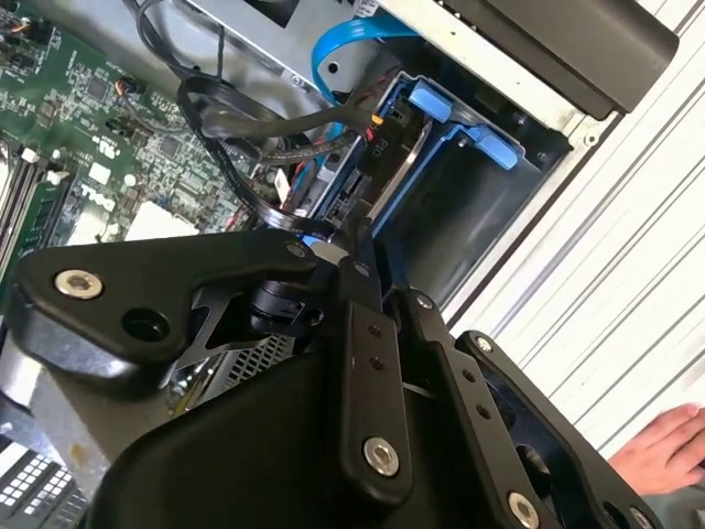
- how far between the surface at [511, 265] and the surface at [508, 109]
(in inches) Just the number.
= 8.0
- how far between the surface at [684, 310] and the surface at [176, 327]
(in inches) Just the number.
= 16.0
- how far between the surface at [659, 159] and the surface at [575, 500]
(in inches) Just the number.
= 12.4
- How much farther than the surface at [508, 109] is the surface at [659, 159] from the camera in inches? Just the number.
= 5.9
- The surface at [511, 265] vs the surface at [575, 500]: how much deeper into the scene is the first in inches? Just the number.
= 10.3
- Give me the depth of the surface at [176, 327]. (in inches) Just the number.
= 2.9
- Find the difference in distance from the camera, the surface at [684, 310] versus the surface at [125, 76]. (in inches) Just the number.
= 2.2
